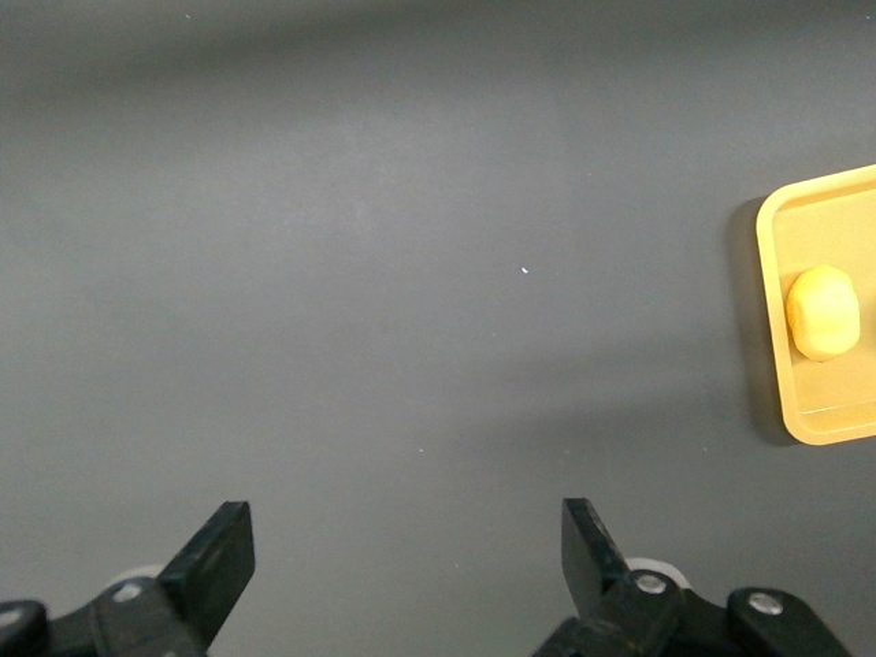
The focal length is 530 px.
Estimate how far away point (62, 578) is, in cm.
63.8
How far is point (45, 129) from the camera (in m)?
0.557
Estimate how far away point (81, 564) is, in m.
0.634
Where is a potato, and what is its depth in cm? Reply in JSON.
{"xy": [826, 314], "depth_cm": 49.0}
